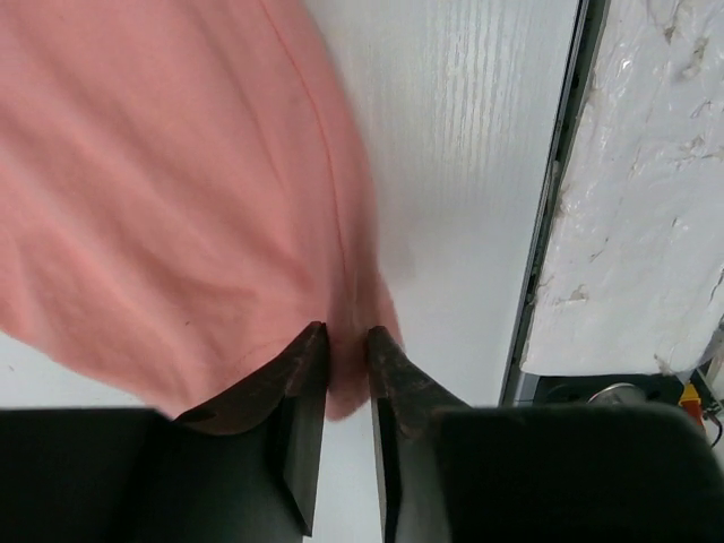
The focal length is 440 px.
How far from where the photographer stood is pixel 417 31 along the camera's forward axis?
132mm

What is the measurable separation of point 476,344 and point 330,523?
0.18 metres

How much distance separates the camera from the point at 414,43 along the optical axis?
0.440ft

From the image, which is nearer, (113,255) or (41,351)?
(113,255)

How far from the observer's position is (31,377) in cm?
21.1

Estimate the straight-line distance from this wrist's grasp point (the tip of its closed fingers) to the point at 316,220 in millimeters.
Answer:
39

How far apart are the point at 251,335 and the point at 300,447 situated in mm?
112

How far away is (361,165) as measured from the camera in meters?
0.15

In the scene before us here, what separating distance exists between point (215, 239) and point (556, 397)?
0.597 ft

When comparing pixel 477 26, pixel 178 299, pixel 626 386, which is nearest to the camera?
pixel 477 26

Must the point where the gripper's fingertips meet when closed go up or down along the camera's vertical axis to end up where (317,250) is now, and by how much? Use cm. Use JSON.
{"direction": "up", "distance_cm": 2.6}

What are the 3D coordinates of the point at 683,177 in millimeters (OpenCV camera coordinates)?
(115, -37, 158)

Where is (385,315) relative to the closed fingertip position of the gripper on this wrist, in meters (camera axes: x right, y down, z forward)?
(0.014, 0.000, 0.043)

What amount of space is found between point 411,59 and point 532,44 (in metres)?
0.04

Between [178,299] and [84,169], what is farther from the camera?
[178,299]

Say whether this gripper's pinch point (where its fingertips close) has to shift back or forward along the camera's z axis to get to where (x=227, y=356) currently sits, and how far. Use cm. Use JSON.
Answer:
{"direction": "forward", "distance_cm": 4.4}

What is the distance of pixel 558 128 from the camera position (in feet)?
0.49

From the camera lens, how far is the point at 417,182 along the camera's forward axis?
0.524 feet

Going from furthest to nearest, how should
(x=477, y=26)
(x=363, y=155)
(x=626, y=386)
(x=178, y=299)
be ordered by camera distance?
(x=626, y=386), (x=178, y=299), (x=363, y=155), (x=477, y=26)

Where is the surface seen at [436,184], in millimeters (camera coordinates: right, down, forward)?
(26, -34, 161)

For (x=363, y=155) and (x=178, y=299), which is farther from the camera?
(x=178, y=299)

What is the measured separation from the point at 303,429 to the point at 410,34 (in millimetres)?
116

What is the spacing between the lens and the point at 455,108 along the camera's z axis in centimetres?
14.5

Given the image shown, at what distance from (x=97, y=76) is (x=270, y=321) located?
0.337ft

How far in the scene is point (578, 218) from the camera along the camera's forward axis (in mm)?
168

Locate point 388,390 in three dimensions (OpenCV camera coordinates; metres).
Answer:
(0.005, 0.022, 0.086)

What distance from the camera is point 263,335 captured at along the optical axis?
7.36 inches
